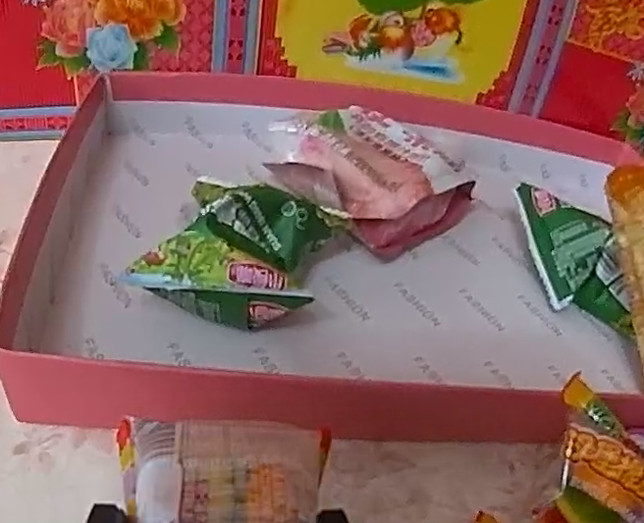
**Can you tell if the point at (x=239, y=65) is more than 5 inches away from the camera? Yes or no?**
yes

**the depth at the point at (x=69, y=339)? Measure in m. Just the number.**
0.174

